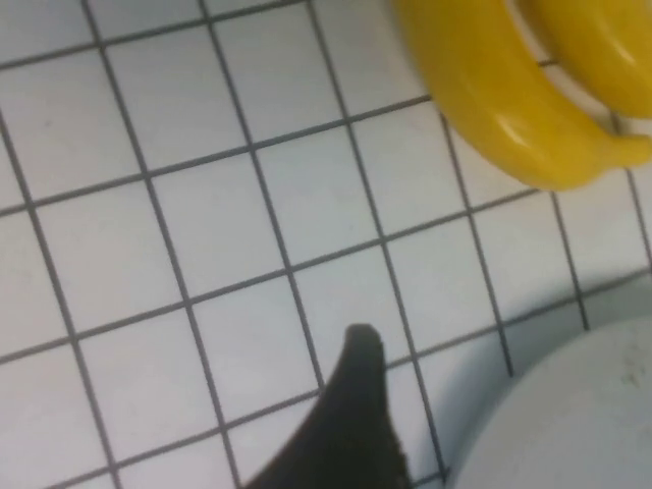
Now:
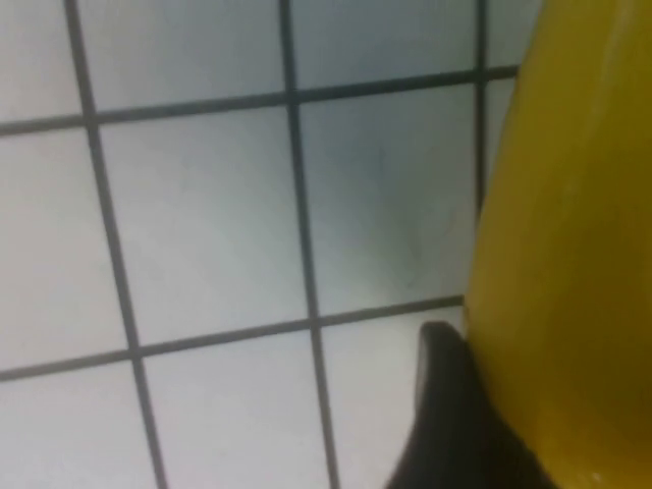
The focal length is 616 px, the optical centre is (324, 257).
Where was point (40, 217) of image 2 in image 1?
out of view
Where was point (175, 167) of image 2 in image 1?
out of view
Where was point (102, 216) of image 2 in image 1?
out of view
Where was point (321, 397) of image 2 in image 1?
[327, 59]
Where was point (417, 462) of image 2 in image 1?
on the gripper
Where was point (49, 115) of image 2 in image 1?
out of view
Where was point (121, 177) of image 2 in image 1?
out of view
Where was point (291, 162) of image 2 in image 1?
out of view
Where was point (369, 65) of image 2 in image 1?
out of view
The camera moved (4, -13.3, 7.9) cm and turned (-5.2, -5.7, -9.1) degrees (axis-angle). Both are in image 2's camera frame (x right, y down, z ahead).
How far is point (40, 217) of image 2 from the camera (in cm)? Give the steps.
Same point in image 1: out of view, so can't triangulate
Depth: about 13.8 cm
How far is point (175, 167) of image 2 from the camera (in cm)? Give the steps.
Same point in image 1: out of view, so can't triangulate
Depth: about 14.0 cm
